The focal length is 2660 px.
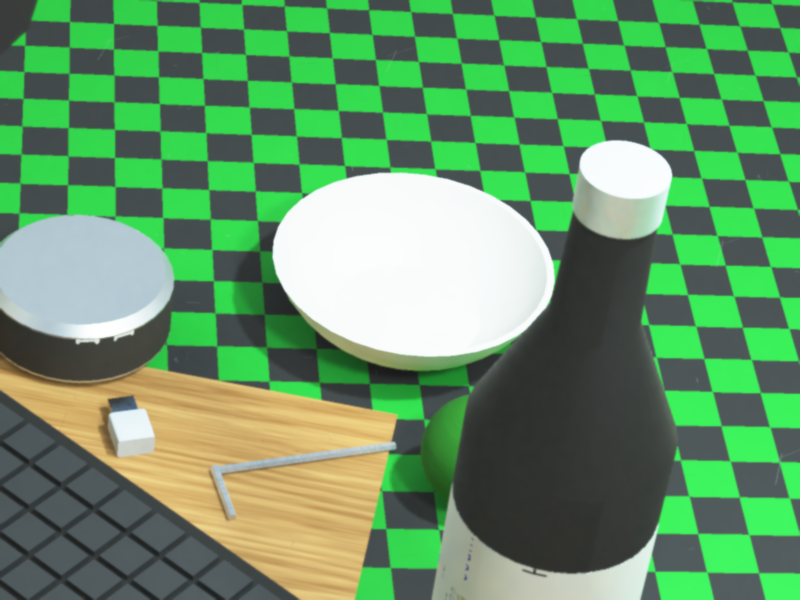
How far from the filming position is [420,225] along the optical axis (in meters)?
1.284

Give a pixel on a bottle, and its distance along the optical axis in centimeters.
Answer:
(571, 416), 90.1 centimeters

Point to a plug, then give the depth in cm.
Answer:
[129, 427], 116.5 cm

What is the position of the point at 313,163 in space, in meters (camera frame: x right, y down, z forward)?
(-0.044, -0.069, 1.339)

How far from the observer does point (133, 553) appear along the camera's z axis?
3.605 feet

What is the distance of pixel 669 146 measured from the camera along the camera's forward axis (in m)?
1.384

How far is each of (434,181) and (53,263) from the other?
0.194m

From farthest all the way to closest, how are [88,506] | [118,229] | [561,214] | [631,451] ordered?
[561,214]
[118,229]
[88,506]
[631,451]

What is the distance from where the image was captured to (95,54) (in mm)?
1389

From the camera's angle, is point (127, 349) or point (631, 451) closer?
point (631, 451)

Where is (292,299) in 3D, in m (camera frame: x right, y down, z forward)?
(-0.049, 0.000, 1.203)

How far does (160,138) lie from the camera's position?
134.1 centimetres

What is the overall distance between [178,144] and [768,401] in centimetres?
32.5

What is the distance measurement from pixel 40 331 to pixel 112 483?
0.287 ft

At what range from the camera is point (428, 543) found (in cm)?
114.6

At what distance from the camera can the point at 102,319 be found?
1.179 meters

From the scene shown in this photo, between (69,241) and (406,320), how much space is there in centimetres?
16.2

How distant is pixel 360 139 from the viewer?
1.359m

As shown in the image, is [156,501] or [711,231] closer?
[156,501]
